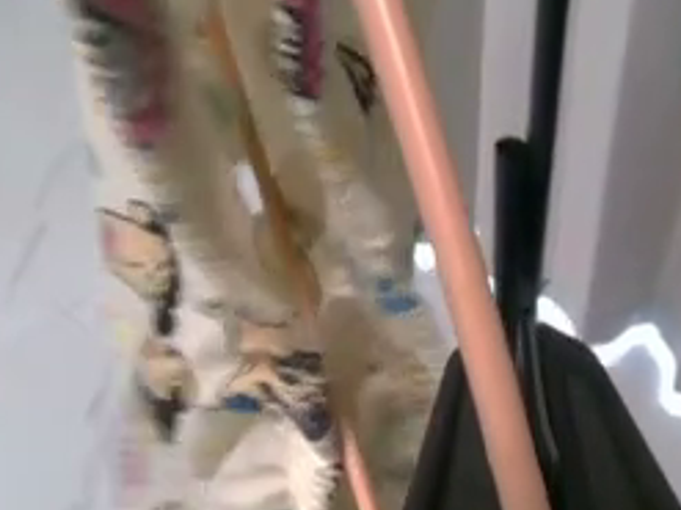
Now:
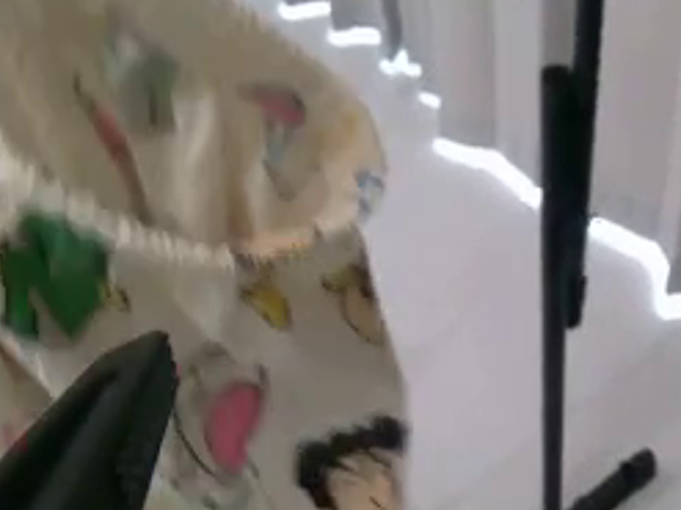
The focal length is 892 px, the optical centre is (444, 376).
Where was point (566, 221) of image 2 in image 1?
[506, 299]
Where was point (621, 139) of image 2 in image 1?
hidden
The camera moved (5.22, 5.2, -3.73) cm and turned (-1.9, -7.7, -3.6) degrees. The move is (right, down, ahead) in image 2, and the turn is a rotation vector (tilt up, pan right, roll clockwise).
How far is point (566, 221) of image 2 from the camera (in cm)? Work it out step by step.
In image 1: (506, 299)
Lens distortion: small
Without the rotation = (506, 299) rotated by (1.9, 7.7, 3.6) degrees = (635, 275)
Disparity in x = 635 - 566 = 69 px
Pixels from centre = 635 - 444 = 191 px
Depth = (focal length * move right - pixels from centre * move ahead) / disparity = (892 * 5.22 - 191 * (-3.73)) / 69 = (4656.24 - (-712.43)) / 69 = 5368.67 / 69 = 77.8 cm
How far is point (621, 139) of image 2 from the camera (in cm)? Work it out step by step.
In image 1: hidden, so can't triangulate
Estimated depth ≈ 138.6 cm
